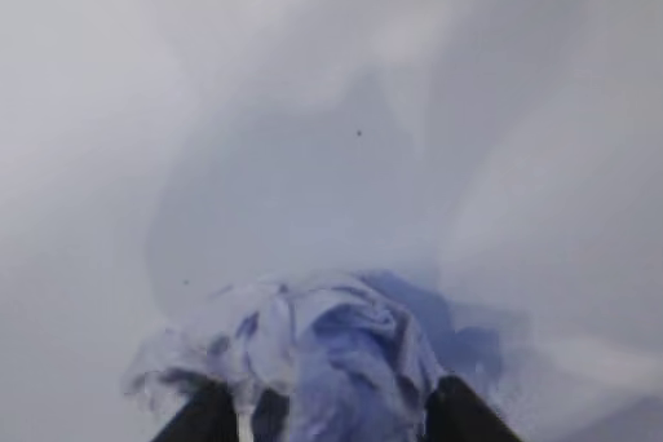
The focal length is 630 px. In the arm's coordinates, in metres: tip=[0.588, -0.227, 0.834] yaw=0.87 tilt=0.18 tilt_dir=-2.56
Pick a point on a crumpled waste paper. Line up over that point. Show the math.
Crumpled waste paper: at (344, 354)
Where the gripper would land: (328, 398)
Offset right in the image ~ 0.004 m
Offset up in the image ~ 0.017 m
Image right, in the arm's axes = (cos(yaw), sin(yaw)) = (cos(0.87), sin(0.87)) = (0.645, 0.764)
Image up, in the arm's axes = (-sin(yaw), cos(yaw)) = (-0.764, 0.645)
Move = offset right * image right + offset up * image up = 0.004 * (0.645, 0.764) + 0.017 * (-0.764, 0.645) = (-0.010, 0.014) m
Goal = tip + move = (0.588, -0.227) + (-0.010, 0.014) = (0.578, -0.213) m
Length of the move = sqrt((-0.010)**2 + 0.014**2) = 0.017 m
Lined up already (within 0.02 m)? 0.017 < 0.02, so yes
